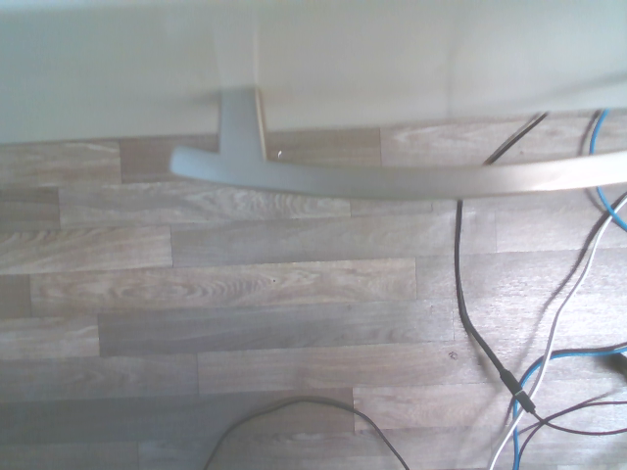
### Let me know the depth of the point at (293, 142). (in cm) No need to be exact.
approximately 89 cm

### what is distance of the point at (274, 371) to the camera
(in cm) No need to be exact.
approximately 91 cm

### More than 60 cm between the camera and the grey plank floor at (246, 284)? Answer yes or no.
yes

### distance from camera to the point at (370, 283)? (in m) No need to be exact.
approximately 0.90 m

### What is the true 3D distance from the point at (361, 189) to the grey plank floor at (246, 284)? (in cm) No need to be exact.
approximately 77 cm

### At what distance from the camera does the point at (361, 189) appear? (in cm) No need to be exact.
approximately 15 cm

